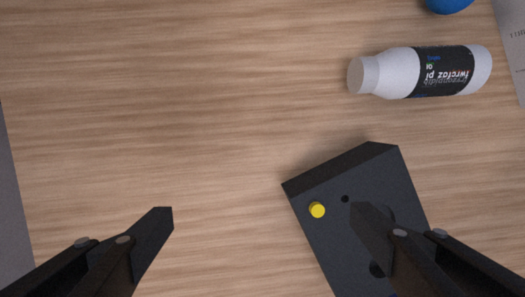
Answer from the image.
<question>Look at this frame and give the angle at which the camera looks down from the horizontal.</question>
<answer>82°</answer>
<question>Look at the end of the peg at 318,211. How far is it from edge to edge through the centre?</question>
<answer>0.011 m</answer>
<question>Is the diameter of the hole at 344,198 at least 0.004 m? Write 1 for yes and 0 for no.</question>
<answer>1</answer>
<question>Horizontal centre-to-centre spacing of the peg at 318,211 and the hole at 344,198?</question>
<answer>0.025 m</answer>
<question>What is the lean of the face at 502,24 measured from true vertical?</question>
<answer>0°</answer>
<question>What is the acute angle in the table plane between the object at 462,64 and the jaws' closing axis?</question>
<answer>2°</answer>
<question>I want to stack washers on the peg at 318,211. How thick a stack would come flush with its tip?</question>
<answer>0.006 m</answer>
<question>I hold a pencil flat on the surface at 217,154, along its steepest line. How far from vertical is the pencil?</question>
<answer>90°</answer>
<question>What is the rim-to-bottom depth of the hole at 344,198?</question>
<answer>0.008 m</answer>
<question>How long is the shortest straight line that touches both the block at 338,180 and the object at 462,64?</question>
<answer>0.038 m</answer>
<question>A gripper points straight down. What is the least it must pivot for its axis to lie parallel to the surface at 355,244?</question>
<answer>90°</answer>
